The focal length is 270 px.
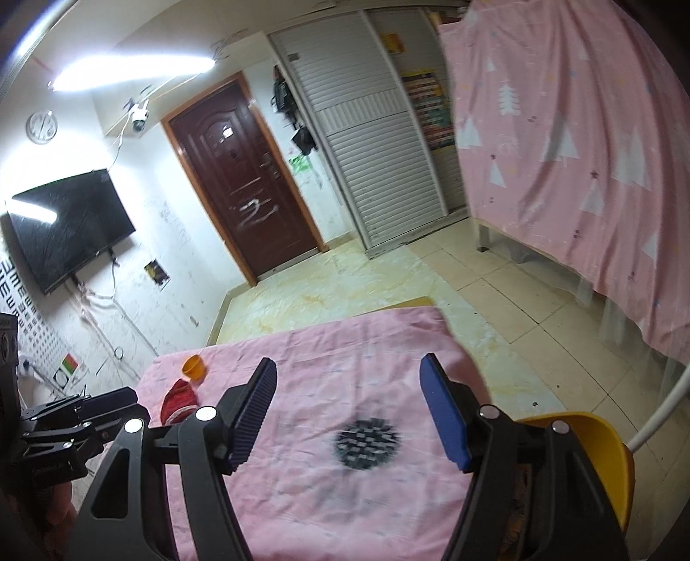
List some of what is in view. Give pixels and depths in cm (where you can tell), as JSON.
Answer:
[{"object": "wrapper", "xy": [179, 399], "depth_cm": 29.4}, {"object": "louvred wardrobe", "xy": [371, 151], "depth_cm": 172.0}, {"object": "yellow chair", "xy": [595, 449]}, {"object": "black patterned blot", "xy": [367, 445], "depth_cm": 18.8}, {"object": "brown door", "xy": [242, 173], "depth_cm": 216.6}, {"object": "wall TV", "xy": [65, 225]}]

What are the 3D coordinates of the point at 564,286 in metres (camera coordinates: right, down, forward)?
(1.113, -0.042, 1.017)

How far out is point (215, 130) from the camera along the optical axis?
6.237ft

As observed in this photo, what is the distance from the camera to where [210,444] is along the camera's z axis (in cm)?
6.3

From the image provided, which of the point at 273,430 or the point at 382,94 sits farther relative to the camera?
the point at 382,94

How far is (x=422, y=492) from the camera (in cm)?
13.8

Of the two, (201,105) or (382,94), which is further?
(201,105)

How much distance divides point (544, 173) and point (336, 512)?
129.4cm

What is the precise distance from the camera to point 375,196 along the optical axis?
189.8cm

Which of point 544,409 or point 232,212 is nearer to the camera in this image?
point 544,409

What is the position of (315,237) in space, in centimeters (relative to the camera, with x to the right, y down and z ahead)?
(-30.6, -56.8, 257.1)

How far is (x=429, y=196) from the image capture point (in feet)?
6.463

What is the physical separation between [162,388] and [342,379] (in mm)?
346

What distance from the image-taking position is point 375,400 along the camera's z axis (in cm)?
21.9

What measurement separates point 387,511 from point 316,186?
2510mm

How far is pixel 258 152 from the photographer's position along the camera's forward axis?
210.2 cm

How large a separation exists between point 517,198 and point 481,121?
45.3 cm

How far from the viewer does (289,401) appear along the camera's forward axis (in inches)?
10.05
